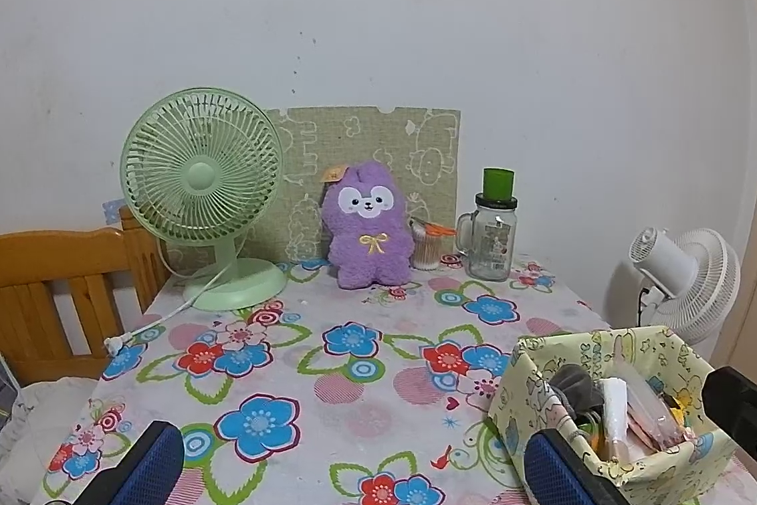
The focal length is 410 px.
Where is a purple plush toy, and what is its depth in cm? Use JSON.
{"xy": [364, 209], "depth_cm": 64.9}
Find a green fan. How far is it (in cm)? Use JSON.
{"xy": [204, 155], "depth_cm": 46.2}
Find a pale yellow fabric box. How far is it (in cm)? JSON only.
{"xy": [668, 478], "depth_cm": 20.3}
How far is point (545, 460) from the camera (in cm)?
9.3
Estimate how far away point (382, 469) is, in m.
0.336
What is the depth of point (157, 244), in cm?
68.4
